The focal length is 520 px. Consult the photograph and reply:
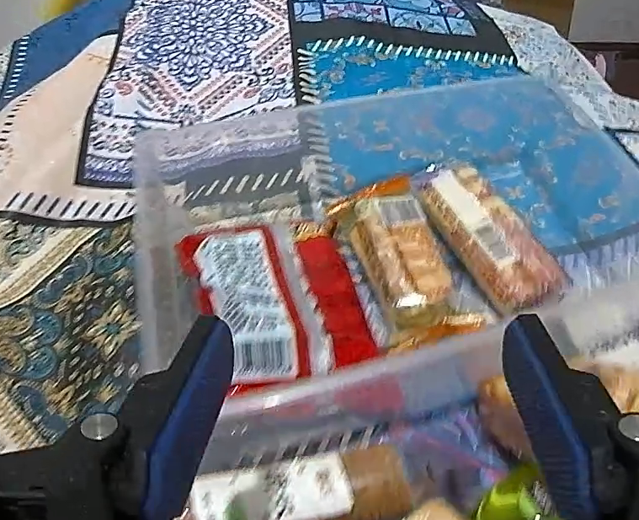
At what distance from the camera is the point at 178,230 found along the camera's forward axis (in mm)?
310

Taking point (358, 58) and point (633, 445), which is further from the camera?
point (358, 58)

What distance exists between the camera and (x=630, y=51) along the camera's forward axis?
1700 mm

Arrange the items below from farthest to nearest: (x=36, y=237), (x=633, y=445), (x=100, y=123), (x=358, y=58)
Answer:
1. (x=358, y=58)
2. (x=100, y=123)
3. (x=36, y=237)
4. (x=633, y=445)

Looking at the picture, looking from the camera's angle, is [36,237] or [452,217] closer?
[452,217]

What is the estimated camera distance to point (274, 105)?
0.382 m

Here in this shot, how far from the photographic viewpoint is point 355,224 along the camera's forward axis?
29.1cm

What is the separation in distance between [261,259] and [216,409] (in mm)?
156

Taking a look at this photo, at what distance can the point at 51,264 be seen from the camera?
315 millimetres

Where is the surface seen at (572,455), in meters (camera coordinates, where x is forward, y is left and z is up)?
(0.073, -0.040, -0.033)

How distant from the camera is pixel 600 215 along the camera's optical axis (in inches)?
12.61

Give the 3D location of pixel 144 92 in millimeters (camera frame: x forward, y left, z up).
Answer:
(385, 143, 130)

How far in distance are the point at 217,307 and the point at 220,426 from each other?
74 mm

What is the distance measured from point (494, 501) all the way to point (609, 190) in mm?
255

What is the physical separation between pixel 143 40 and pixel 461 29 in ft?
1.046

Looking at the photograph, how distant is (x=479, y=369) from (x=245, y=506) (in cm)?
11.2

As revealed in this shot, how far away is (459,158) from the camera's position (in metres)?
0.351

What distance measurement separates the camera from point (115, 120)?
14.48 inches

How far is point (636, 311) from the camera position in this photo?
24.9 cm

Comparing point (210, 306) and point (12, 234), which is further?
point (12, 234)

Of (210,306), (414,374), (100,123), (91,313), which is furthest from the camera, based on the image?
(100,123)

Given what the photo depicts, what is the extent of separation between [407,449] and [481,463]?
1.36 inches

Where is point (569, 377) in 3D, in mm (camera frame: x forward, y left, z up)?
(88, -46, -23)
